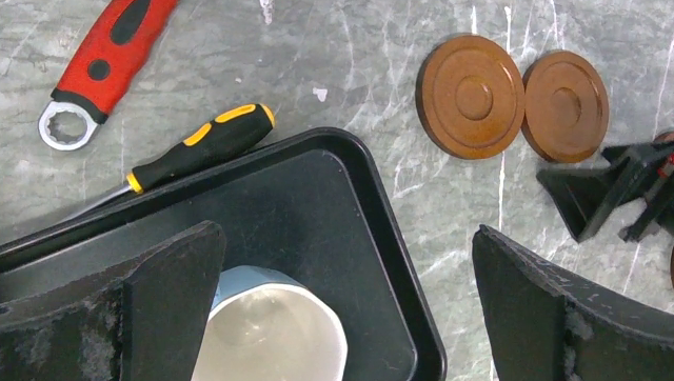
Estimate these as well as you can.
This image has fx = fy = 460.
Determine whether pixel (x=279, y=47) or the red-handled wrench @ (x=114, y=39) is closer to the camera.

The red-handled wrench @ (x=114, y=39), it seems.

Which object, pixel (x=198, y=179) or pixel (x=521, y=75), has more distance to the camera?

I'd go with pixel (x=521, y=75).

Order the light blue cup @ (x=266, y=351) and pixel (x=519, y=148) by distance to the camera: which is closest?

The light blue cup @ (x=266, y=351) is the nearer one.

